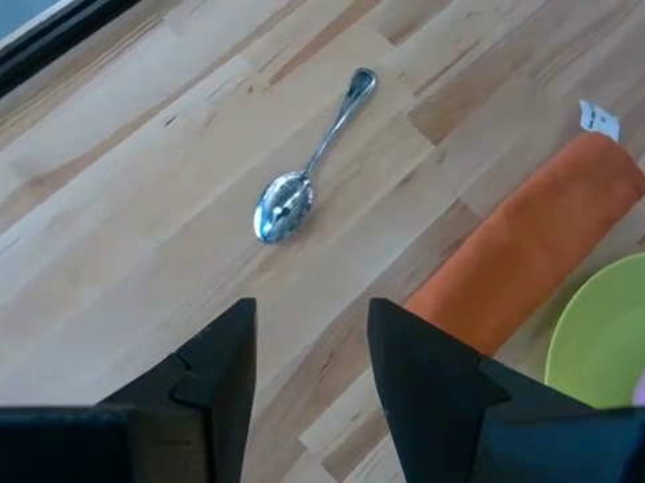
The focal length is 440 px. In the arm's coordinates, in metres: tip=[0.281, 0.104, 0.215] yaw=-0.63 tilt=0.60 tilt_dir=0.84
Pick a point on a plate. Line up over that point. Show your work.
Plate: at (634, 313)
Going straight down, the gripper lands at: (274, 344)
Gap right in the picture ≈ 0.301 m
Gap up in the picture ≈ 0.025 m
Picture right, in the arm's axes = (cos(yaw), sin(yaw)) = (cos(-0.63), sin(-0.63)) = (0.808, -0.589)
Picture up, in the arm's axes = (-sin(yaw), cos(yaw)) = (0.589, 0.808)
Move = gap right · picture right + gap up · picture up = 0.301 · (0.808, -0.589) + 0.025 · (0.589, 0.808) = (0.258, -0.157) m
Target = tip + move = (0.281, 0.104) + (0.258, -0.157) = (0.539, -0.053) m
Distance to move = √(0.258² + (-0.157)²) = 0.302 m
Lined up before the move (within 0.02 m)? 0.302 ≥ 0.02, so no
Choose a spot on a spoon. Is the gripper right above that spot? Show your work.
Spoon: at (285, 201)
Going straight down, the gripper lands at: (274, 344)
Gap right in the picture ≈ 0.007 m
Gap up in the picture ≈ 0.111 m
Picture right, in the arm's axes = (cos(yaw), sin(yaw)) = (cos(-0.63), sin(-0.63)) = (0.808, -0.589)
Picture up, in the arm's axes = (-sin(yaw), cos(yaw)) = (0.589, 0.808)
Move = gap right · picture right + gap up · picture up = 0.007 · (0.808, -0.589) + 0.111 · (0.589, 0.808) = (0.071, 0.086) m
Target = tip + move = (0.281, 0.104) + (0.071, 0.086) = (0.352, 0.190) m
Distance to move = √(0.071² + 0.086²) = 0.112 m
Lined up (within 0.02 m)? 0.112 ≥ 0.02, so no
